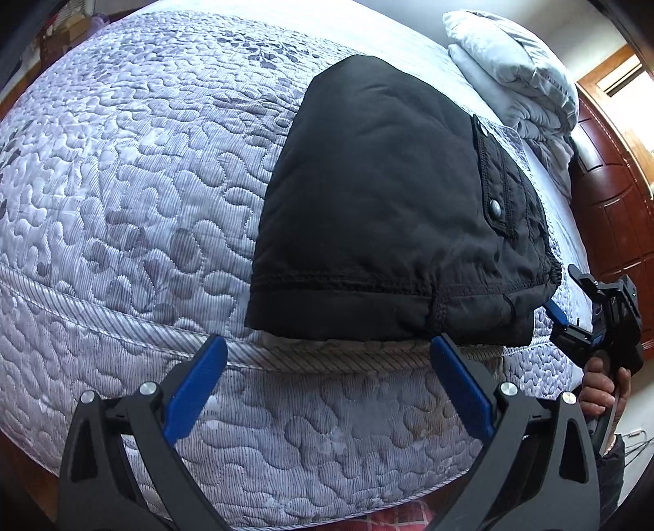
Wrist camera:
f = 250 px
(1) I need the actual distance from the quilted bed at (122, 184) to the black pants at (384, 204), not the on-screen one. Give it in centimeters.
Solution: ~18.4 cm
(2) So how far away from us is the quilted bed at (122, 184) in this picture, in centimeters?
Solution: ~13.2 cm
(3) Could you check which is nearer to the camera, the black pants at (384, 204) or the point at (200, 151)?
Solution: The black pants at (384, 204)
